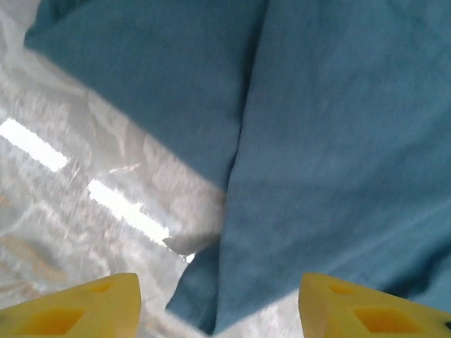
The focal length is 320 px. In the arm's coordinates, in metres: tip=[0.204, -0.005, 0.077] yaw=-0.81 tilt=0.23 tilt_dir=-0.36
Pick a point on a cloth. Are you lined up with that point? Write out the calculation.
Cloth: at (312, 94)
Spot straight below the gripper: (191, 198)
Offset right in the image ~ 0.053 m
Offset up in the image ~ 0.049 m
Image right, in the arm's axes = (cos(yaw), sin(yaw)) = (cos(-0.81), sin(-0.81)) = (0.689, -0.724)
Image up, in the arm's axes = (-sin(yaw), cos(yaw)) = (0.724, 0.689)
Move = offset right * image right + offset up * image up = 0.053 * (0.689, -0.724) + 0.049 * (0.724, 0.689) = (0.072, -0.005) m
Goal = tip + move = (0.204, -0.005) + (0.072, -0.005) = (0.276, -0.010) m
Length of the move = sqrt(0.072**2 + (-0.005)**2) = 0.072 m
Lined up (within 0.02 m)? 0.072 >= 0.02, so no
